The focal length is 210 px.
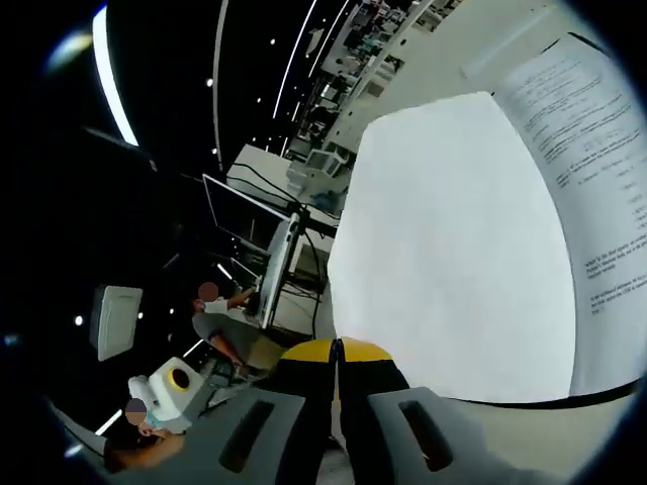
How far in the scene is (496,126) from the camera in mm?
142

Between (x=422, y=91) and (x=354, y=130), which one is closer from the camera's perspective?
(x=422, y=91)

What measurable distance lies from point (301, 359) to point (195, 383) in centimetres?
18.7

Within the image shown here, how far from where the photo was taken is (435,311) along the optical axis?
0.170 metres

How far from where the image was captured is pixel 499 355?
0.096m

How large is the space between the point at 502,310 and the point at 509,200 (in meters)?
0.089

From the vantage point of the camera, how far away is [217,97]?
238.1 cm

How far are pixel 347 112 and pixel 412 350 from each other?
2656 mm

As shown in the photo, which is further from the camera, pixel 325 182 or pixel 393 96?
pixel 325 182

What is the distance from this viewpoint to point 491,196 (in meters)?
0.146

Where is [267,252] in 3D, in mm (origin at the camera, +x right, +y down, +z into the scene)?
(-228, 18, 729)

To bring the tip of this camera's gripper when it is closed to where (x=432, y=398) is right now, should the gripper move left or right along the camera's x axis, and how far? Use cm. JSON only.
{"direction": "right", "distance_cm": 3.0}

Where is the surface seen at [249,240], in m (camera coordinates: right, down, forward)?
(-0.291, -0.021, 0.710)

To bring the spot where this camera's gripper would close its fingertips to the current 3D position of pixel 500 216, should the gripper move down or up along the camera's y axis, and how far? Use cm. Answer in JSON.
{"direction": "up", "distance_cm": 8.7}

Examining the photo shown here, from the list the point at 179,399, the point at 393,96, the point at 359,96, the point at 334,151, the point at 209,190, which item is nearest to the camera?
the point at 179,399

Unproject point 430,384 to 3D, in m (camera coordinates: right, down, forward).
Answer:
(0.080, 0.112, 0.134)

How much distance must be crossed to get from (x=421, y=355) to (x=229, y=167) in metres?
4.913

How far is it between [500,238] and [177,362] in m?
0.335

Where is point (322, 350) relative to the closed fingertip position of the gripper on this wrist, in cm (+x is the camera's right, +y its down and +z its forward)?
(-0.9, -1.1, -2.8)

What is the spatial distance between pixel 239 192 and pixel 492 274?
462mm

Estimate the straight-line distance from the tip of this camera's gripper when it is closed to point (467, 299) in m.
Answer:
0.106

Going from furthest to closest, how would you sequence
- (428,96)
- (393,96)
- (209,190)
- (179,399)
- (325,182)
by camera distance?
(325,182)
(393,96)
(209,190)
(428,96)
(179,399)

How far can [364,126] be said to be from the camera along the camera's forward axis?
2.248 m

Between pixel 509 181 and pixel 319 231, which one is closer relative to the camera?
pixel 509 181

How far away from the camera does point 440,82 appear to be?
0.987 feet

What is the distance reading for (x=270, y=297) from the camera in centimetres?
41.6

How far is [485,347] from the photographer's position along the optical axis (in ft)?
0.357
